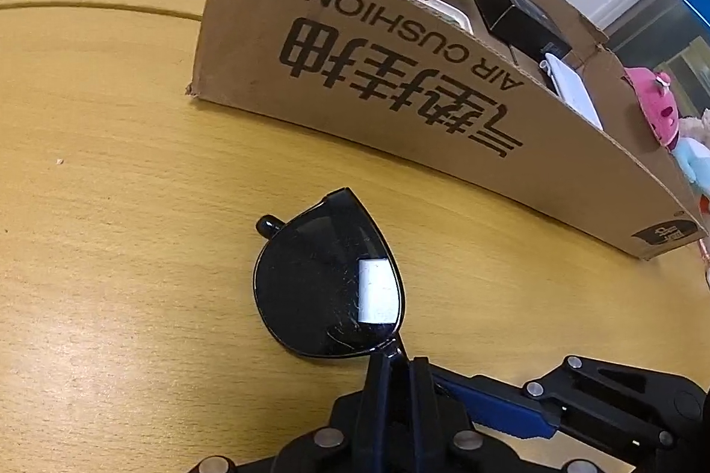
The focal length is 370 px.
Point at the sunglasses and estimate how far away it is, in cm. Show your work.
Pixel: (328, 284)
Opposite edges: (300, 213), (352, 358)
Span in the image = sqrt((352 - 300)^2 + (358 - 213)^2) = 154 px
Actual span ≈ 5.8 cm
Depth = focal length * actual span / span in the image = 370 * 5.8 / 154 = 13.9 cm
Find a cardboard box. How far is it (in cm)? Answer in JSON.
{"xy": [397, 91], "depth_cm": 14.6}
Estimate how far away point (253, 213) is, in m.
0.142
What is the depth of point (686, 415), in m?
0.111
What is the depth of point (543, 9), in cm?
37.1
